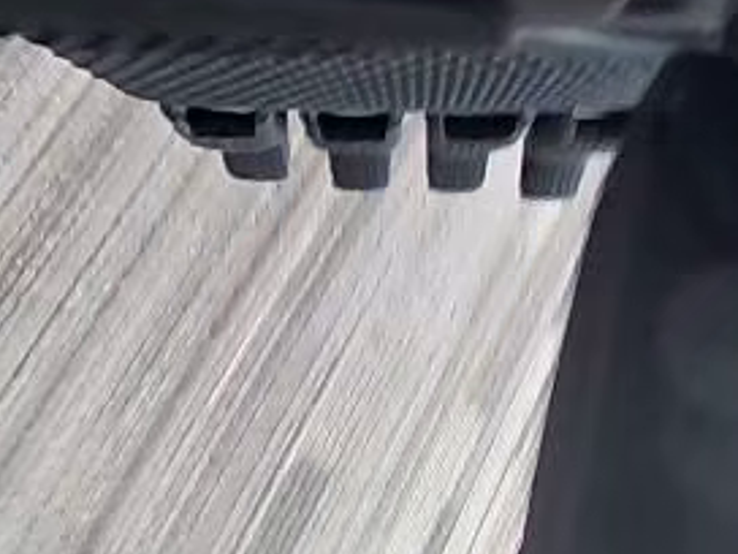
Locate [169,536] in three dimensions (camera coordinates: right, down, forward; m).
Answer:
(-0.145, 0.190, 0.600)

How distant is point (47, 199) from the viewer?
575 mm

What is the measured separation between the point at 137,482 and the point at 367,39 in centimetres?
58.1

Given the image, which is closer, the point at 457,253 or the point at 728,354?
the point at 728,354

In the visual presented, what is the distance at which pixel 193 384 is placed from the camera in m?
0.608

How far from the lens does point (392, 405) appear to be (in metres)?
0.665

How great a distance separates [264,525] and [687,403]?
2.009ft

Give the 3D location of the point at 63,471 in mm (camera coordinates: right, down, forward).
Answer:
(-211, 135, 575)

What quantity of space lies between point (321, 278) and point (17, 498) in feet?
0.861

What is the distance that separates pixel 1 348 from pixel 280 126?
1.655 ft

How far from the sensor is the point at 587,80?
0.218ft

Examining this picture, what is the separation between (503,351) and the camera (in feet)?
2.308

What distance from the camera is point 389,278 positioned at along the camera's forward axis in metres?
0.666

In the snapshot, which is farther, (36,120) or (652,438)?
(36,120)

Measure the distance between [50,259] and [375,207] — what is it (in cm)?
24.7

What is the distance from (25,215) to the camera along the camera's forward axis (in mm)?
569

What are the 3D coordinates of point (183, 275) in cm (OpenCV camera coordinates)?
(-13.8, 0.0, 60.7)

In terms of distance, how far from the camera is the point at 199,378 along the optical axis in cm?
61.0

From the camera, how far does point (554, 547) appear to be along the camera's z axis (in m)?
0.062

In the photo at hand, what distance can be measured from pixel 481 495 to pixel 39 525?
0.347 metres
